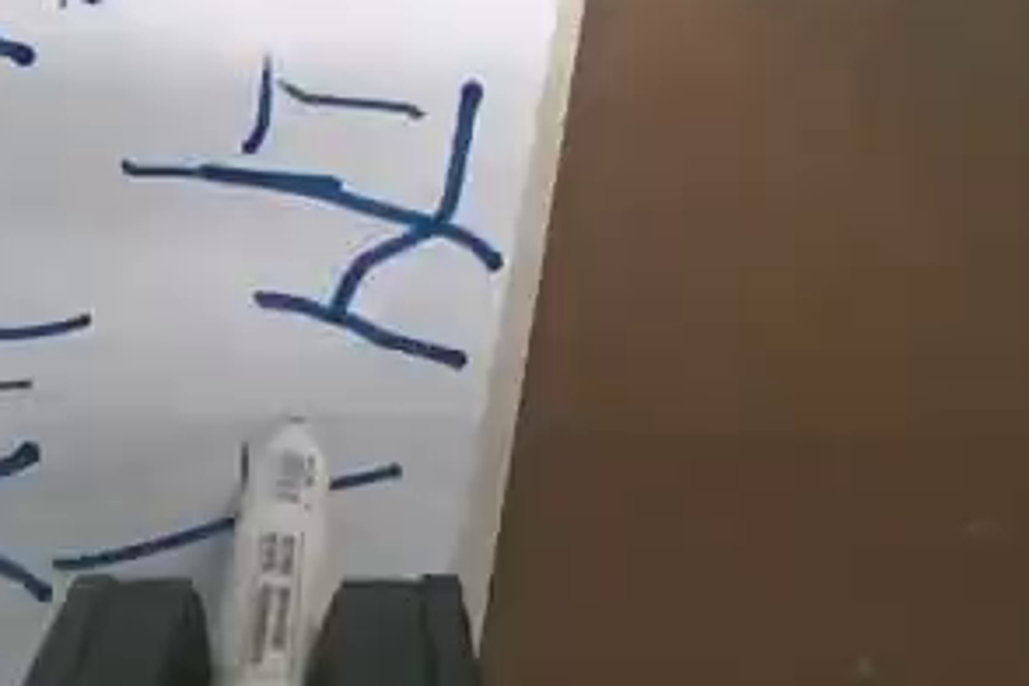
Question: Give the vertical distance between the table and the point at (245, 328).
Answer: Its height is 0 mm.

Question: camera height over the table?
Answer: The camera is at 252 mm.

